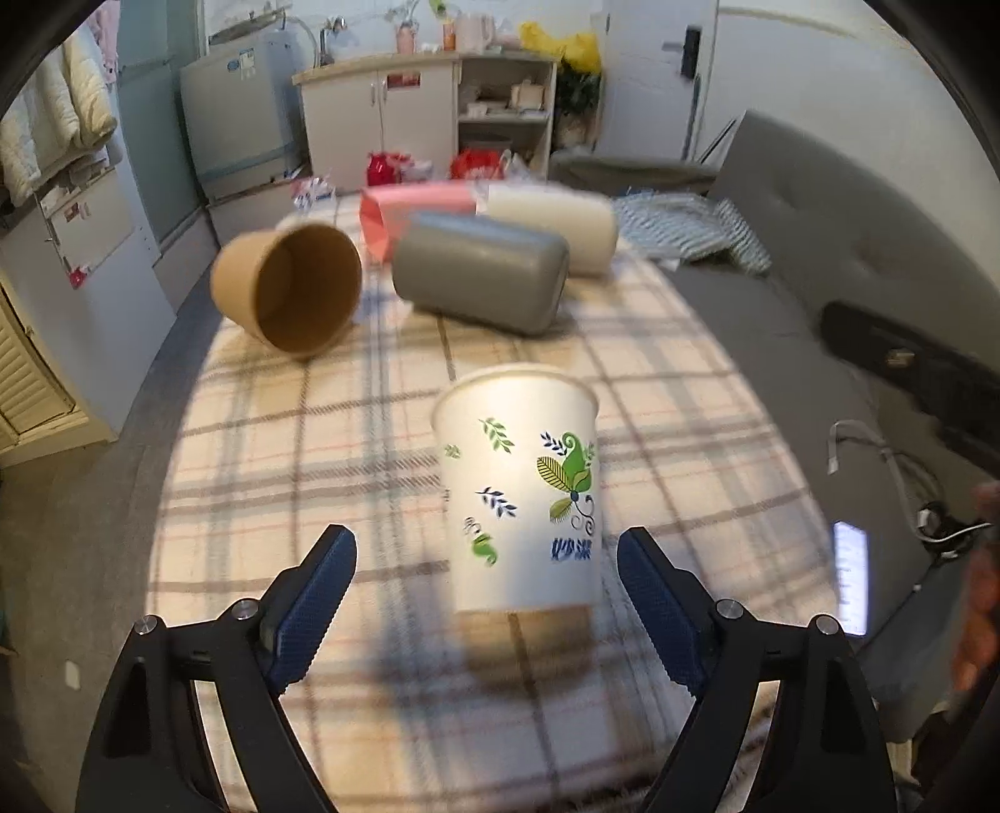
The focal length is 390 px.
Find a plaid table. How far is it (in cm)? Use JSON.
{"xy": [300, 438], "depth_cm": 20.0}
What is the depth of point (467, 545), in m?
0.121
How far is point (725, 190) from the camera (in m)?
0.826
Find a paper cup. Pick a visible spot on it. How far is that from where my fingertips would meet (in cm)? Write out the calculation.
Where the fingertips would meet: pixel (485, 528), depth ~ 13.1 cm
Paper cup: pixel (522, 494), depth ~ 12.0 cm
Ahead = object depth - fingertip depth = 12.0 - 13.1 = -1.1 cm
Right of the fingertips ~ 1.2 cm
Down from the fingertips ~ -1.4 cm
Total distance = sqrt(ahead**2 + right**2 + down**2) = sqrt((-1.1)**2 + 1.2**2 + (-1.4)**2) = 2.1 cm
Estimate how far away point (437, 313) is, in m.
0.269
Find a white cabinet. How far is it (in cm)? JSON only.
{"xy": [382, 119], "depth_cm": 131.2}
